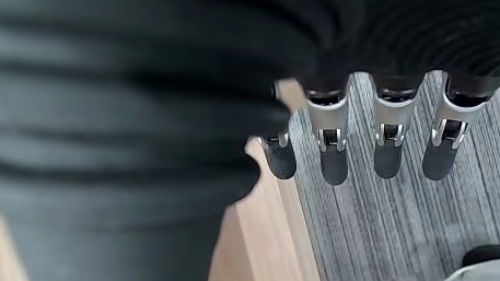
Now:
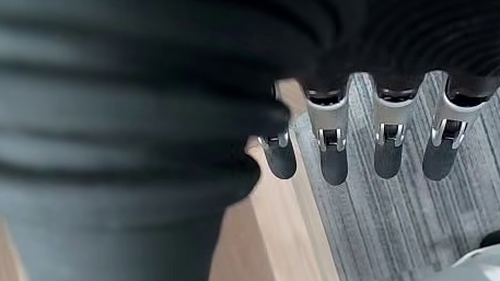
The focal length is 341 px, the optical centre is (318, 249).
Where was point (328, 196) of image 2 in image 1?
[314, 199]
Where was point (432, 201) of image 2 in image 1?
[419, 212]
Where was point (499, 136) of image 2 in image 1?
[487, 152]
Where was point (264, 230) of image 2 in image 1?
[246, 231]
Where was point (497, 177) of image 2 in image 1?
[482, 192]
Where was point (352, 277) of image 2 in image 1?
out of view
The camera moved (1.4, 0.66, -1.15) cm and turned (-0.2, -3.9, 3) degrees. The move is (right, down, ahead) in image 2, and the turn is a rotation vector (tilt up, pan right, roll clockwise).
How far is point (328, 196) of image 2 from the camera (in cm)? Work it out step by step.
Same point in image 1: (314, 199)
Lens distortion: small
Corrected for the turn = (314, 199) rotated by (0.2, 3.9, -3) degrees = (335, 197)
Shift in x = 335 - 328 = 7 px, too small to triangulate
Depth ≈ 69.9 cm
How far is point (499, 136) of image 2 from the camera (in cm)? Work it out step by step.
Same point in image 1: (487, 152)
Lens distortion: small
Corrected for the turn = (487, 152) rotated by (0.2, 3.9, -3) degrees = (512, 137)
Shift in x = 512 - 499 = 13 px
Pixels from centre = 512 - 318 = 194 px
Depth = (focal length * move right - pixels from centre * move ahead) / shift = (341 * 1.4 - 194 * (-1.15)) / 13 = (477.4 - (-223.1)) / 13 = 700.5 / 13 = 53.9 cm
